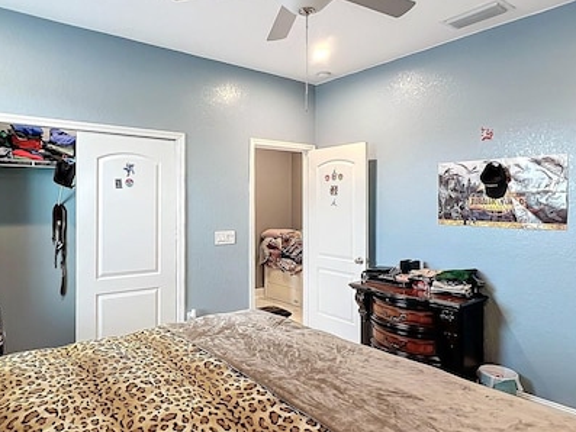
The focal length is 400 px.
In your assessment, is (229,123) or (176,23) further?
(229,123)

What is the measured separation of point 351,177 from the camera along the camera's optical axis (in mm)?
3841

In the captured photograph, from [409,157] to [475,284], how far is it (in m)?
1.22

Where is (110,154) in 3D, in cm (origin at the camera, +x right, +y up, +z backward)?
(-145, 51, -322)

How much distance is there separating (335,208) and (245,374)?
2.61 metres

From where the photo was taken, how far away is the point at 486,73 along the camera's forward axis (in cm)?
306

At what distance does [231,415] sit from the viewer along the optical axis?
1307 millimetres

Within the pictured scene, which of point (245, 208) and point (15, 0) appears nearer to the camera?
point (15, 0)

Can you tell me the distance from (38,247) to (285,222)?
416cm

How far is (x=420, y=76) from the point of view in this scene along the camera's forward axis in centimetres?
348

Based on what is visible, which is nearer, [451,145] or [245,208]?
[451,145]

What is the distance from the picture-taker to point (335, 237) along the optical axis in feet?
13.3

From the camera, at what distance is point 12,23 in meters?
2.72

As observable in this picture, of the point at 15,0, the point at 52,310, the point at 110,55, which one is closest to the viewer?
the point at 15,0

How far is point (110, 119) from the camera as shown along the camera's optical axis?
10.4 feet

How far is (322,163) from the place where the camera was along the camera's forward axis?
4.15 meters

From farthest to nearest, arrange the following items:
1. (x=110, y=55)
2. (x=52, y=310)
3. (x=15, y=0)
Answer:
(x=52, y=310), (x=110, y=55), (x=15, y=0)

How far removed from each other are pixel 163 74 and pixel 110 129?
2.22ft

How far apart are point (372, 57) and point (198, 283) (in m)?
2.61

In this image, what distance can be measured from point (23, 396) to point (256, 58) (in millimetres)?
3114

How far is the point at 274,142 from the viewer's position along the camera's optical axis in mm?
4165

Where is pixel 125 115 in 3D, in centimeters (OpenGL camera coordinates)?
(-135, 84, -324)

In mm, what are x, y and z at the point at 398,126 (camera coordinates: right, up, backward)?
(1020, 837, -3672)
